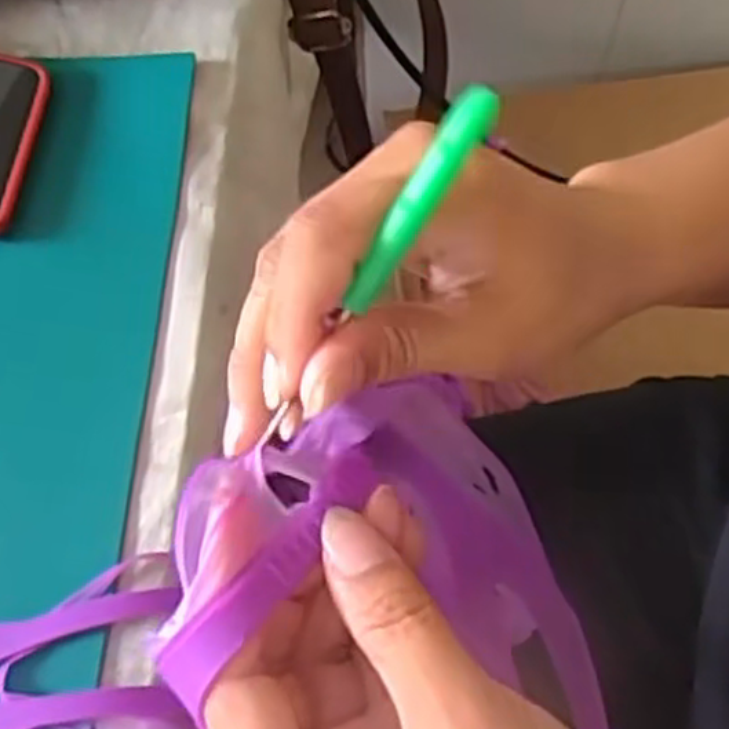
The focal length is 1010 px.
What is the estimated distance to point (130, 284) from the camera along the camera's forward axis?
1.265 feet

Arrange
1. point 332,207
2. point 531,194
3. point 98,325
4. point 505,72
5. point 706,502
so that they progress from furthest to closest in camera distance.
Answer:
point 505,72, point 706,502, point 98,325, point 531,194, point 332,207

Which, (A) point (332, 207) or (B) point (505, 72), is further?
(B) point (505, 72)

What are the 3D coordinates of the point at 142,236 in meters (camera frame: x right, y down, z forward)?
(-0.085, -0.050, 0.387)

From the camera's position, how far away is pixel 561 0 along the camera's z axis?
93.6 cm

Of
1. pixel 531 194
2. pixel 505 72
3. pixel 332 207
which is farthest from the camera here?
pixel 505 72

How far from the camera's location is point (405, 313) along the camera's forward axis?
26.3cm

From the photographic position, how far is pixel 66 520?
1.181 feet

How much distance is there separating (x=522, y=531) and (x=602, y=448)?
0.08m

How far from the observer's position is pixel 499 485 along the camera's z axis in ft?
1.37

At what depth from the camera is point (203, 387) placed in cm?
35.2

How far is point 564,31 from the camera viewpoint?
0.97 meters

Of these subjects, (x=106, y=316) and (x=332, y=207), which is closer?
(x=332, y=207)

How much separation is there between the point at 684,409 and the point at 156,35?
299mm

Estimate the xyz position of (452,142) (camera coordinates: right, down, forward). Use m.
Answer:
(0.020, -0.051, 0.226)

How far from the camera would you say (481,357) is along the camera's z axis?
0.882 ft

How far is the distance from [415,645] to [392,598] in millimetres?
13

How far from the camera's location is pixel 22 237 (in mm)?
374

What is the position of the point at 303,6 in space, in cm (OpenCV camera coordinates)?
(-3.0, -17.5, 47.5)

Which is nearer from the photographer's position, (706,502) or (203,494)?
(203,494)

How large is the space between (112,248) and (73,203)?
0.076ft

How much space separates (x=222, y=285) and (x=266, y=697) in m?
0.17

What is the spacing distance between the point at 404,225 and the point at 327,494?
0.247 feet
